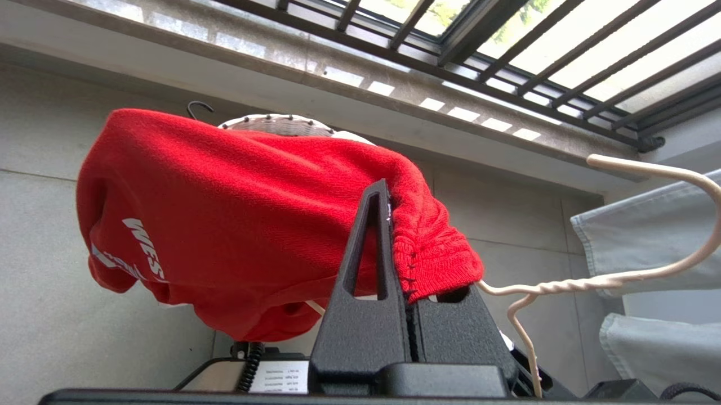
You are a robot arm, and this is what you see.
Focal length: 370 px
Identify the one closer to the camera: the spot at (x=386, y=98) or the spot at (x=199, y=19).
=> spot at (x=199, y=19)
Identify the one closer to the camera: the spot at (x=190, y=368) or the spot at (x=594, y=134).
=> spot at (x=190, y=368)
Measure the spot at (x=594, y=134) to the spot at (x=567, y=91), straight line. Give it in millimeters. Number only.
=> 264
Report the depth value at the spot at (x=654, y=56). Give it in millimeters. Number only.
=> 913
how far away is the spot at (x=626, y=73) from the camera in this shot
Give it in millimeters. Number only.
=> 974
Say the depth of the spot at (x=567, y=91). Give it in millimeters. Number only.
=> 1007
